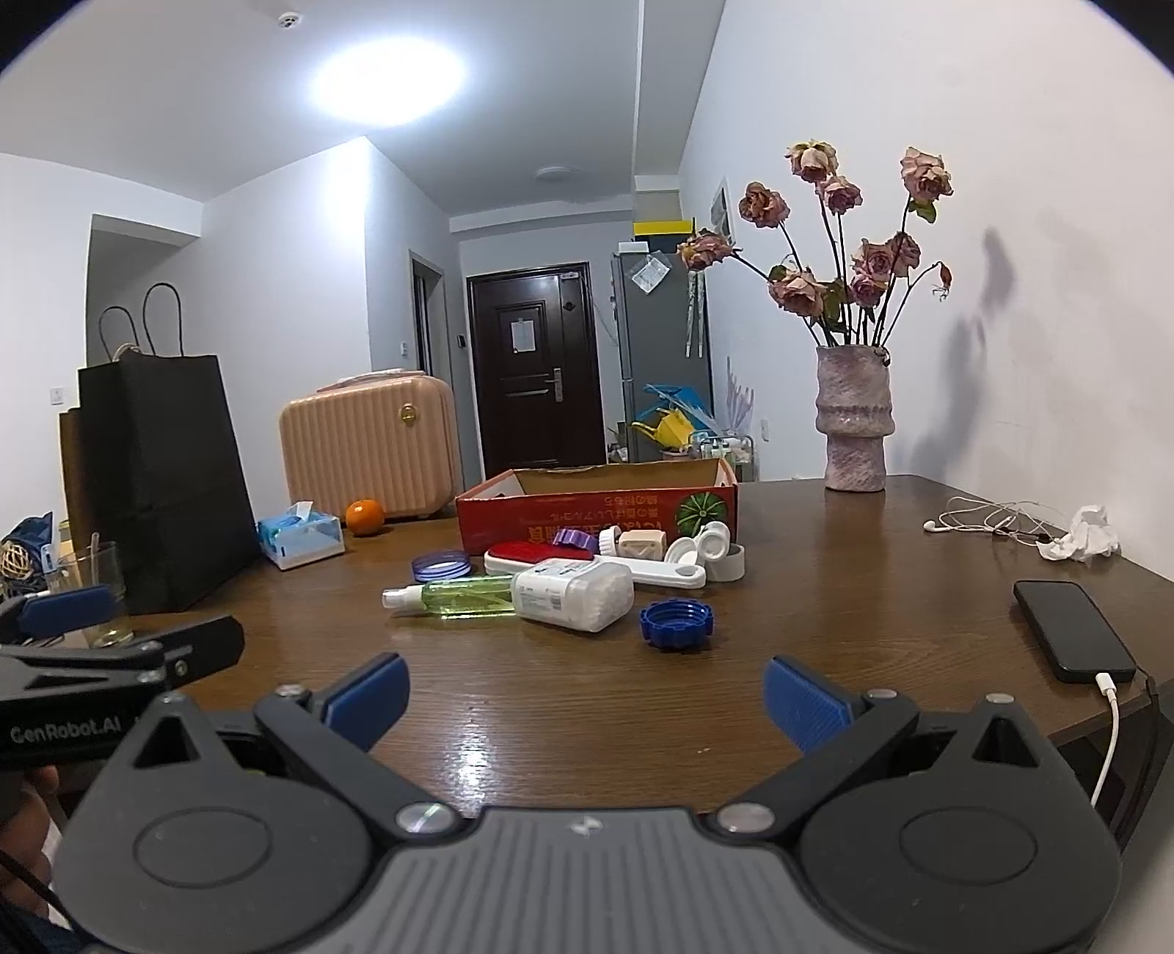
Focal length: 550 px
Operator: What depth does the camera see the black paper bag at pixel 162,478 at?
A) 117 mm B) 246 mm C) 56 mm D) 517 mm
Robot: D) 517 mm
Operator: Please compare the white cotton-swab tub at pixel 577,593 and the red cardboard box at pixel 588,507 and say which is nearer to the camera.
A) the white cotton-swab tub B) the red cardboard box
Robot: A) the white cotton-swab tub
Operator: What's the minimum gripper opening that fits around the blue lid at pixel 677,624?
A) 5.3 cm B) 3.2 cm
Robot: A) 5.3 cm
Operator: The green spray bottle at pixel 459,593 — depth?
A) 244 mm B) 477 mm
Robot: B) 477 mm
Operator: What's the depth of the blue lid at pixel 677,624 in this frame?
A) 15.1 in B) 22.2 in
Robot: A) 15.1 in
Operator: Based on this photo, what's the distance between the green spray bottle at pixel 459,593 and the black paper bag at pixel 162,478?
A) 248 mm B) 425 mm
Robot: B) 425 mm
